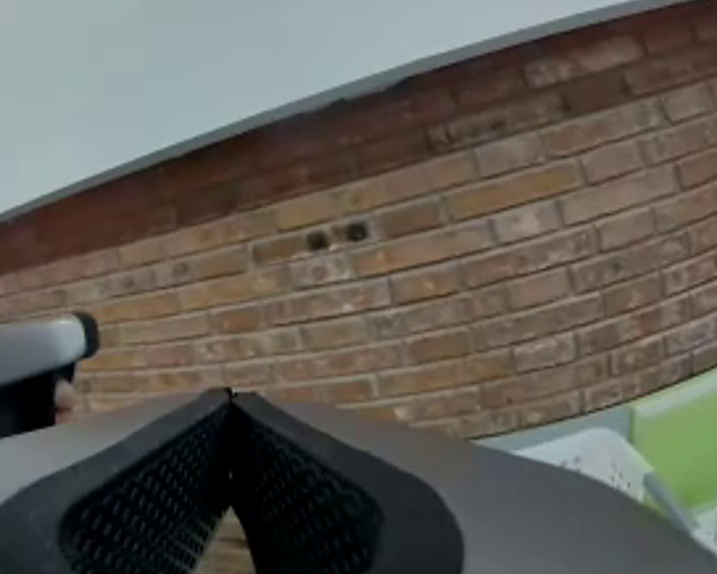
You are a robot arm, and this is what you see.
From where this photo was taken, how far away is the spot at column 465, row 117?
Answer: Depth: 66.4 centimeters.
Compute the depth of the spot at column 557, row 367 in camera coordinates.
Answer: I'd say 77.3 centimeters.
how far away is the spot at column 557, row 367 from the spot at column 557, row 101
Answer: It comes to 46.7 centimeters.
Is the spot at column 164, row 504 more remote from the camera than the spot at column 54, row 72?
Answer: No
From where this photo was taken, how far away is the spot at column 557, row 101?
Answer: Depth: 65.0 centimeters.
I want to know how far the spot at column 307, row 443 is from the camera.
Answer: It's about 8.7 centimeters away.
